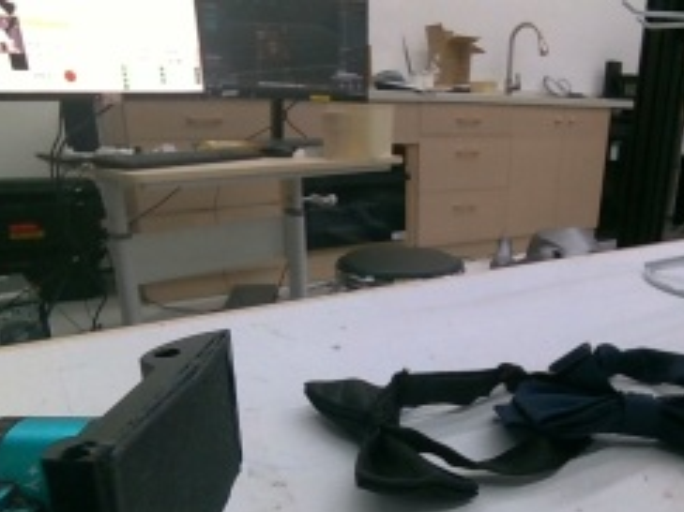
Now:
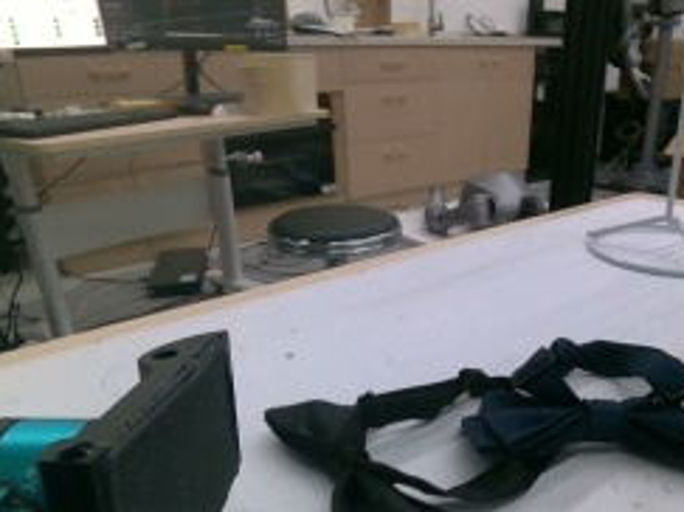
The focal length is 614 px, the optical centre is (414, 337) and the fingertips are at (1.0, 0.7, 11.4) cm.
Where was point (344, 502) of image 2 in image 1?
[369, 457]
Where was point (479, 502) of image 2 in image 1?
[504, 475]
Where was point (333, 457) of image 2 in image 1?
[364, 423]
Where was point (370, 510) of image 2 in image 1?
[393, 466]
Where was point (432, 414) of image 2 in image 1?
[467, 401]
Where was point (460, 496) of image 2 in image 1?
[485, 468]
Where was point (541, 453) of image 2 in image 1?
[570, 436]
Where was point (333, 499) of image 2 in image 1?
[358, 460]
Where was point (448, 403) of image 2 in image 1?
[485, 394]
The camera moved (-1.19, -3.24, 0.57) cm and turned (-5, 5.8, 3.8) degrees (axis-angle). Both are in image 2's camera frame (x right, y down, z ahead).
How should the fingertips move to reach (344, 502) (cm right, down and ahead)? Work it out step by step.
In image 1: (369, 457)
Lens distortion: small
With the camera's turn undone = (369, 457) rotated by (5, -5.8, -3.8) degrees = (313, 408)
Shift in y = 408 - 502 = -94 px
Pixels from centre = 408 - 337 = 71 px
Depth = (focal length · move down - pixels from centre · move ahead) / shift = (614 · (-3.24) - 71 · 0.57) / (-94) = (-1989.36 - 40.47) / (-94) = -2029.83 / (-94) = 21.6 cm
Right of the camera = (x - centre x) · depth / focal length = (344 - 414) · 21.6 / 614 = -2.5 cm
Down from the camera = (y - centre y) · depth / focal length = (502 - 337) · 21.6 / 614 = 5.8 cm
From the fingertips = (right, down, depth) - fingertips = (-2.5, 5.8, 21.6) - (1.0, 0.7, 11.4) = (-3.5, 5.1, 10.2) cm
Is that point where the fingertips would close? no
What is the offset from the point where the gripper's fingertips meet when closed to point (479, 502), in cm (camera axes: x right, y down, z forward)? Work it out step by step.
In image 1: (504, 475)
Lens distortion: small
With the camera's turn undone = (504, 475) rotated by (5, -5.8, -3.8) degrees = (447, 415)
Shift in y = 415 - 502 = -87 px
Pixels from centre = 415 - 337 = 78 px
Depth = (focal length · move down - pixels from centre · move ahead) / shift = (614 · (-3.24) - 78 · 0.57) / (-87) = (-1989.36 - 44.46) / (-87) = -2033.82 / (-87) = 23.4 cm
Right of the camera = (x - centre x) · depth / focal length = (479 - 414) · 23.4 / 614 = 2.5 cm
Down from the camera = (y - centre y) · depth / focal length = (502 - 337) · 23.4 / 614 = 6.3 cm
From the fingertips = (right, down, depth) - fingertips = (2.5, 6.3, 23.4) - (1.0, 0.7, 11.4) = (1.5, 5.6, 12.0) cm
Is that point where the fingertips would close? no
